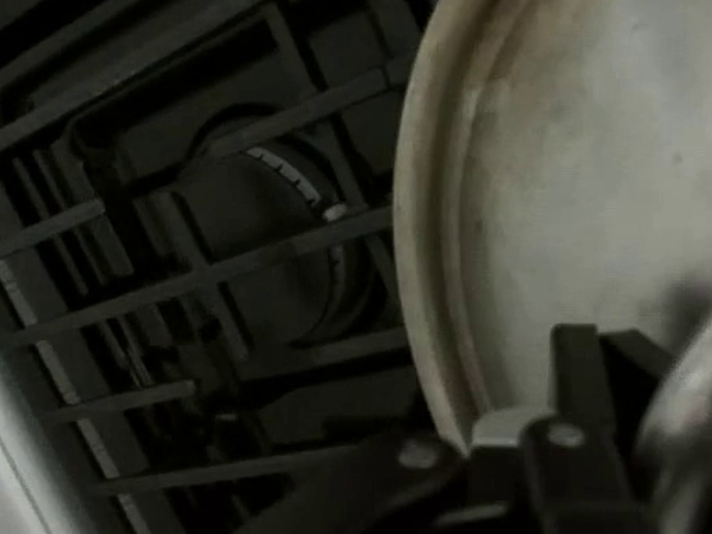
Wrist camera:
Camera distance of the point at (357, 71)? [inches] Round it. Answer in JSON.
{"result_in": 17}

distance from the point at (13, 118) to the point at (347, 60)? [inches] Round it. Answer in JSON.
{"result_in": 10}

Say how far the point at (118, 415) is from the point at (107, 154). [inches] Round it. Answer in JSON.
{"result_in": 6}

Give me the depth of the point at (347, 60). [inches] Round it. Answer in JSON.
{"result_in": 17}

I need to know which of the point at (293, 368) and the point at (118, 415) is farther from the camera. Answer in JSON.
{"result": "point at (118, 415)"}

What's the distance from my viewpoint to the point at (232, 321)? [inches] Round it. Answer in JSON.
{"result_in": 20}

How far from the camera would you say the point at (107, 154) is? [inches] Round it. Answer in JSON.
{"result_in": 22}

